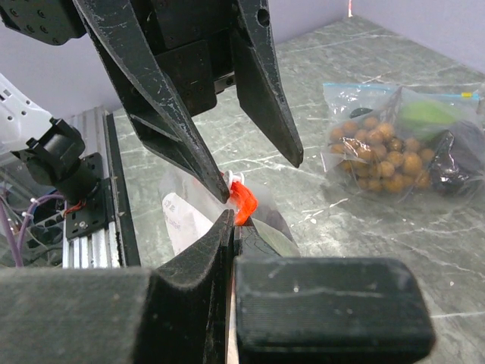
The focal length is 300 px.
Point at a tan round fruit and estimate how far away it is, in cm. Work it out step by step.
Location: (413, 164)
Edges: (410, 175), (414, 153)
Span in the image = √((414 − 410)² + (175 − 153)²) = 22 px
Physical span ≈ 3.0 cm
Depth = focal length × physical span / span in the image = 300 × 3.0 / 22 = 40.9 cm
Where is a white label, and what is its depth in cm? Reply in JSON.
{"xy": [187, 225], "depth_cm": 21.8}
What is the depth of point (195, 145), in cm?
15.0
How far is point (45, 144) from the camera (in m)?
0.425
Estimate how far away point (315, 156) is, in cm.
50.9
